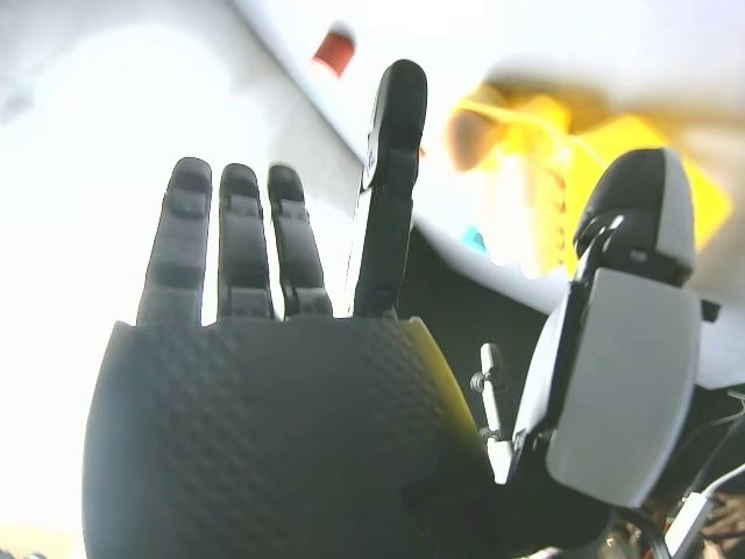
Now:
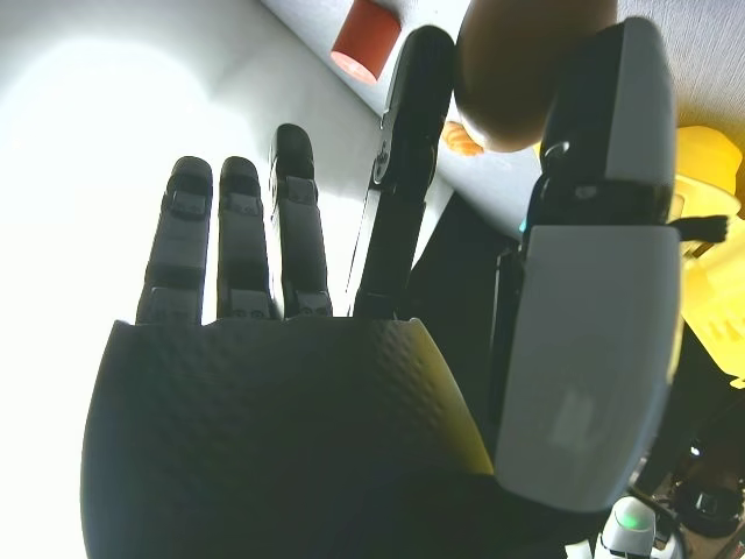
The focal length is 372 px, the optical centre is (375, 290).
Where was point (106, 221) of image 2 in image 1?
[123, 175]
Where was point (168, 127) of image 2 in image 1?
[185, 114]
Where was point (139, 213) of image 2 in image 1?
[150, 174]
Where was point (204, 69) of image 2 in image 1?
[219, 79]
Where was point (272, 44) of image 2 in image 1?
[271, 74]
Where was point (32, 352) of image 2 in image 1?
[35, 272]
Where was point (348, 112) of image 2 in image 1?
[324, 134]
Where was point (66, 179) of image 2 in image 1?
[101, 136]
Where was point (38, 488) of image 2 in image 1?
[4, 408]
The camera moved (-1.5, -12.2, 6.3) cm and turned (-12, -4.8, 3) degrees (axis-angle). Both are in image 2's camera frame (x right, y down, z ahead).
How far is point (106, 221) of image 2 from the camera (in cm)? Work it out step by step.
Match in image 1: (123, 175)
Lens distortion: too large to triangulate
Depth ≈ 28.6 cm
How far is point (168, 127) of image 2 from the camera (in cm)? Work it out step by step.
Match in image 1: (185, 114)
Lens distortion: small
Without the rotation = (185, 114) rotated by (12, 4.8, -3) degrees = (190, 28)
Shift in y = 28 - 127 = -99 px
Pixels from centre = 28 - 290 = -262 px
Depth = (focal length * move down - pixels from centre * move ahead) / shift = (372 * (-12.2) - (-262) * 6.3) / (-99) = (-4538.4 - (-1650.6)) / (-99) = -2887.8 / (-99) = 29.2 cm
